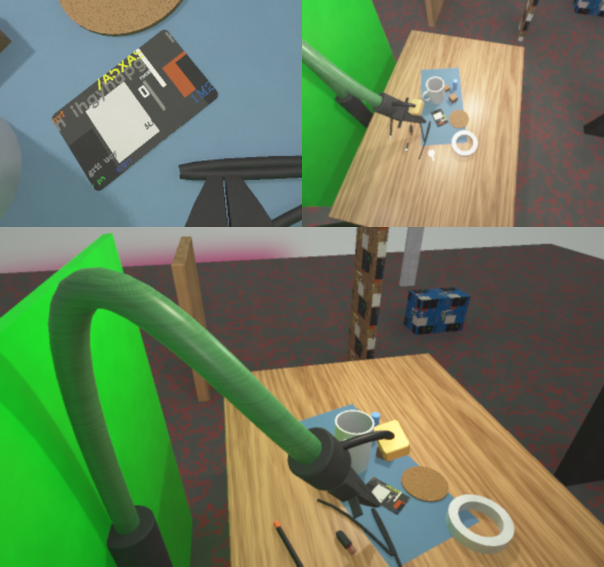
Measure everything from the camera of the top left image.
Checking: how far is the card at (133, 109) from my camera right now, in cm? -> The depth is 22.1 centimeters.
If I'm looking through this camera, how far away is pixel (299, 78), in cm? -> Somewhere near 19.8 centimeters.
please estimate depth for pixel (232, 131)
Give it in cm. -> About 20.3 centimeters.
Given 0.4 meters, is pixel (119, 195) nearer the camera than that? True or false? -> True
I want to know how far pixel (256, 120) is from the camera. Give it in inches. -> Pixel (256, 120) sits about 7.9 inches away.
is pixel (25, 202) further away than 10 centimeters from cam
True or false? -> True
